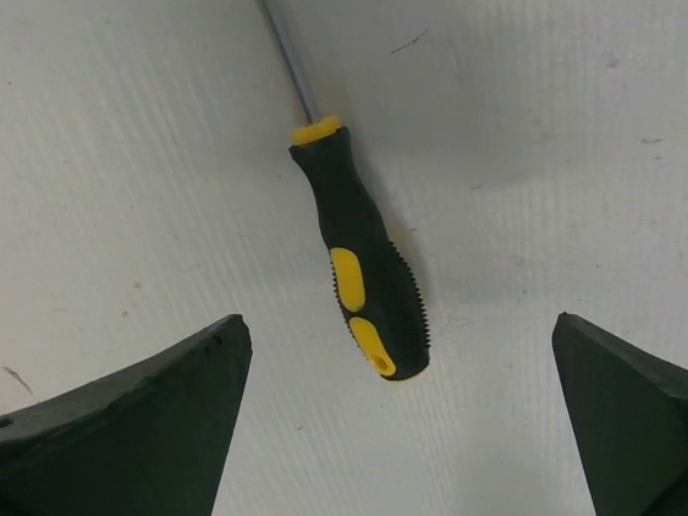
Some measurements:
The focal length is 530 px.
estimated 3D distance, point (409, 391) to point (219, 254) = 4.1 in
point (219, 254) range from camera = 8.5 in
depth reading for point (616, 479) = 3.9 in
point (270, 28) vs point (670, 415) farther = Point (270, 28)
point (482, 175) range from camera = 7.3 in
